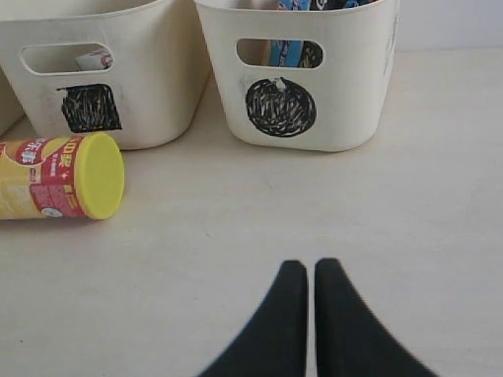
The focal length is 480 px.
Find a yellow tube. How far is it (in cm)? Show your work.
Position in the image: (59, 178)
Edge pixels: (61, 138), (61, 216)
Span in the image = 216 - 138 = 78 px
Actual span ≈ 6.1 cm
Distance from the camera = focal length * actual span / span in the image = 480 * 6.1 / 78 = 37.5 cm
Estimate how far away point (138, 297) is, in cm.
34.1
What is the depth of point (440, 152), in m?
0.463
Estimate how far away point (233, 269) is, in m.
0.357
